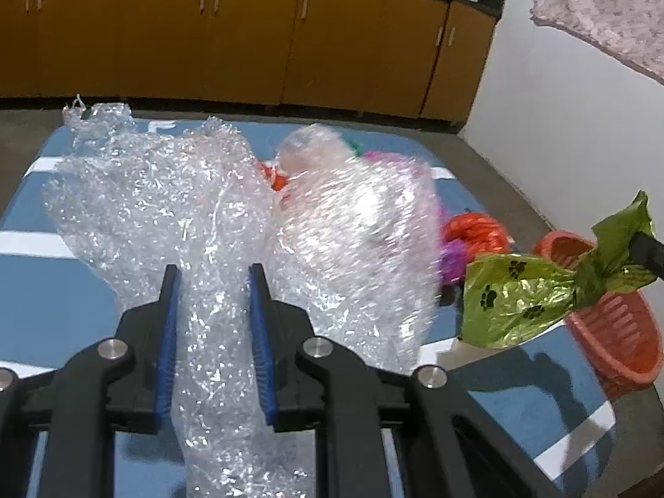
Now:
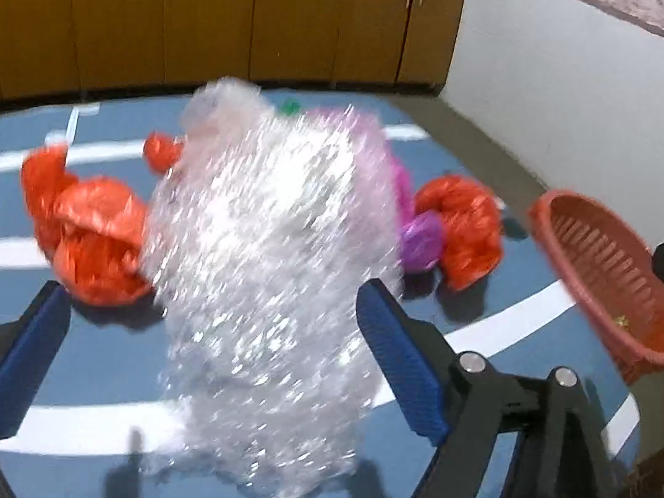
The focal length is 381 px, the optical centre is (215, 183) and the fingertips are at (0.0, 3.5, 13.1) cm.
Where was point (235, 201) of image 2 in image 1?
[334, 220]
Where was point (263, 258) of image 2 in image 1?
[355, 261]
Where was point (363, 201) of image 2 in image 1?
[420, 226]
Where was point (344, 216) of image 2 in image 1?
[407, 235]
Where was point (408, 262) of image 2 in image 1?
[443, 275]
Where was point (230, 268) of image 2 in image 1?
[338, 265]
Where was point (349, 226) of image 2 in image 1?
[410, 243]
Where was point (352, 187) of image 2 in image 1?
[412, 215]
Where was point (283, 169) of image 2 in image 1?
[367, 198]
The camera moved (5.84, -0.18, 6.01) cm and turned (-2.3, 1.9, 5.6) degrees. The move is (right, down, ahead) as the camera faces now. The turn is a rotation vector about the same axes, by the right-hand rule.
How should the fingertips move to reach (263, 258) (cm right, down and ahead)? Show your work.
Same point in image 1: (355, 261)
Lens distortion: too large to triangulate
Depth ≈ 15.4 cm
Right of the camera = (x - centre x) * depth / focal length = (263 - 215) * 15.4 / 381 = 1.9 cm
Down from the camera = (y - centre y) * depth / focal length = (258 - 183) * 15.4 / 381 = 3.0 cm
From the fingertips = (right, down, depth) - fingertips = (1.9, 3.0, 15.4) - (0.0, 3.5, 13.1) = (1.9, -0.5, 2.3) cm
Between the fingers? no
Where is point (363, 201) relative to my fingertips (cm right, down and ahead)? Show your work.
Same point in image 1: (420, 226)
Lens distortion: too large to triangulate
Depth ≈ 16.5 cm
Right of the camera ≈ 6.8 cm
Down from the camera ≈ 0.8 cm
From the fingertips = (right, down, depth) - fingertips = (6.8, 0.8, 16.5) - (0.0, 3.5, 13.1) = (6.8, -2.7, 3.4) cm
Between the fingers? no
